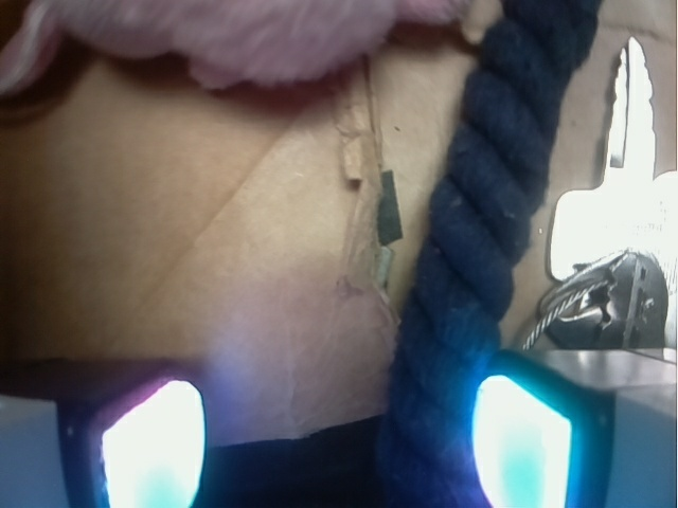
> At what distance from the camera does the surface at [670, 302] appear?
6.5 centimeters
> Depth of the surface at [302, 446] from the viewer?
7.2 centimeters
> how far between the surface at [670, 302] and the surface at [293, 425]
8.2 centimeters
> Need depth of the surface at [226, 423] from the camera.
7.2 centimeters
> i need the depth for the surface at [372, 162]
6.9 centimeters
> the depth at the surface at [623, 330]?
6.7 centimeters
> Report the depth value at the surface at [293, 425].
7.1 centimeters
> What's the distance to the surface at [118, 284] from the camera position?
7.4 centimeters
